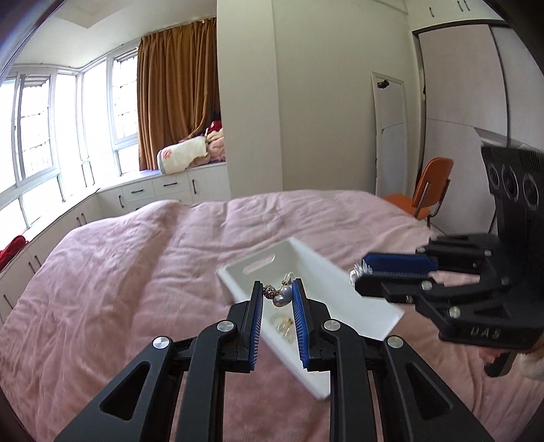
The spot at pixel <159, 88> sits 59.9 inches from the camera.
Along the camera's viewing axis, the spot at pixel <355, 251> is 21.5 inches out.
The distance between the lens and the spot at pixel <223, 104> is 44.6 inches.
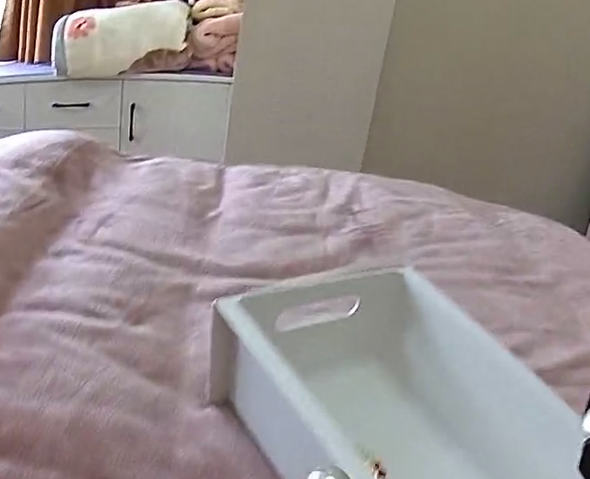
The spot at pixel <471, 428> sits 15.4 inches from the camera.
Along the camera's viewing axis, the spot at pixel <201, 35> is 64.8 inches out.
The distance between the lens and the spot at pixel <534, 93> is 58.8 inches.
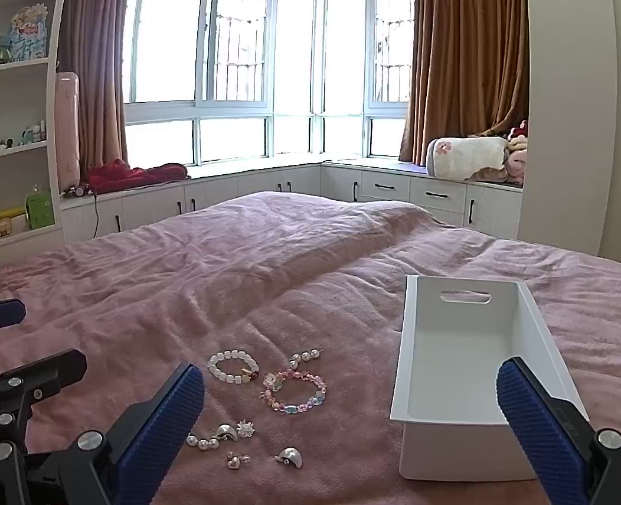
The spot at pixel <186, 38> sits 83.8 inches from the camera.
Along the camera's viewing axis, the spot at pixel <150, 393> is 15.4 inches out.
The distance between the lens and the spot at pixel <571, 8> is 36.1 inches.
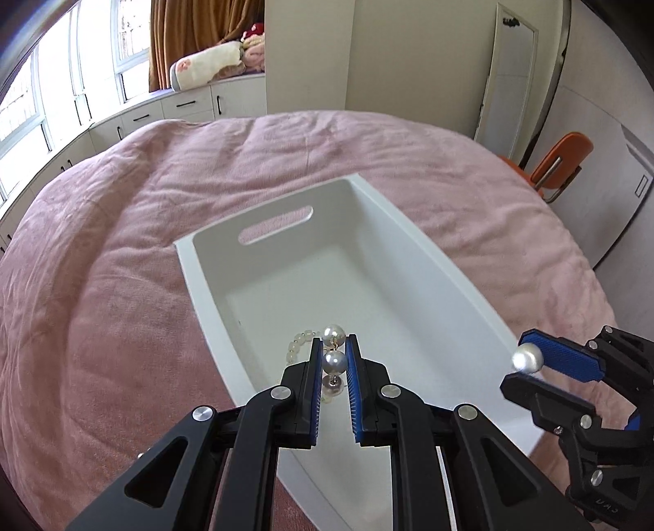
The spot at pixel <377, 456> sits 7.1 inches from the camera.
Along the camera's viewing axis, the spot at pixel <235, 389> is 4.8 inches out.
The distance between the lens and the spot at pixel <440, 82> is 36.3 inches.
